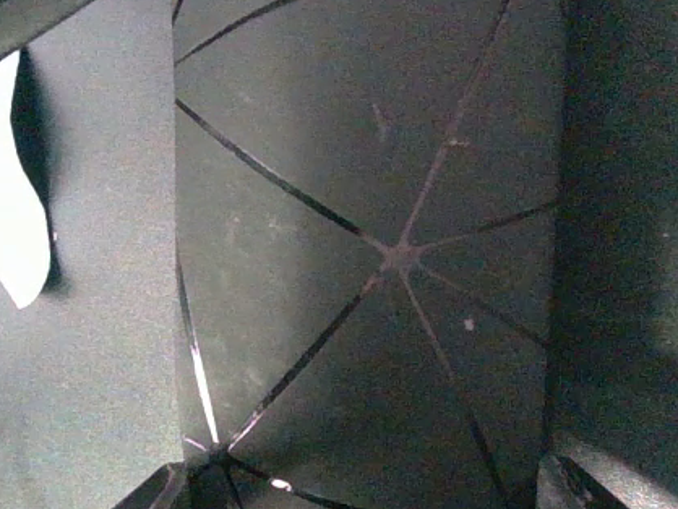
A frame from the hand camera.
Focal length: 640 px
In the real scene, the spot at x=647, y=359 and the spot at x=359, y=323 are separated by 5.2 centimetres, point to point.
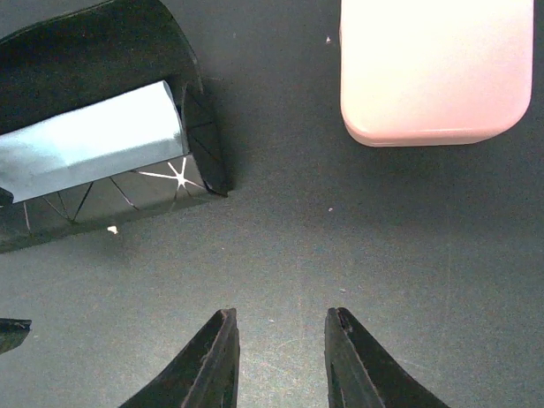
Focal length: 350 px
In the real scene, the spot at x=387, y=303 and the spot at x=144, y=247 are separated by 13.1 centimetres, point to point.
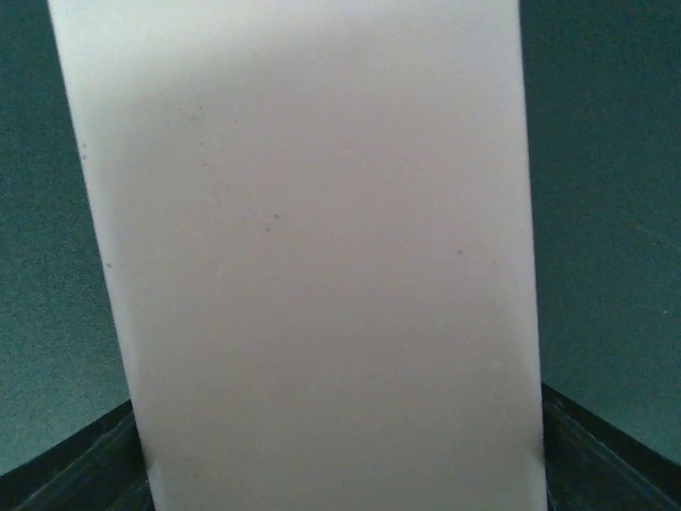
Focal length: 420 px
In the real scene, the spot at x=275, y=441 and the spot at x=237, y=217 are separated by 3.8 centimetres, point to point.
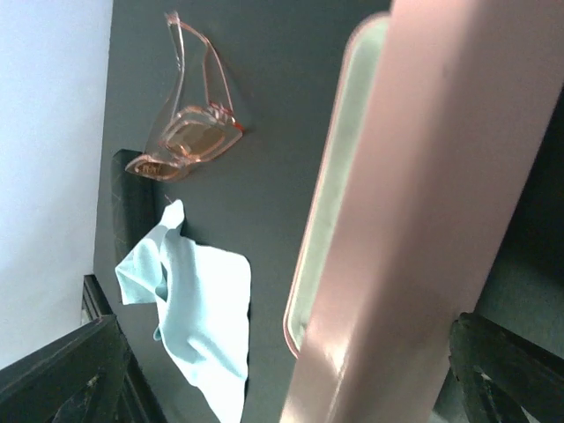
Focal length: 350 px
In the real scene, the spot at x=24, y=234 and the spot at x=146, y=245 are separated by 42.4 centimetres, point to point.
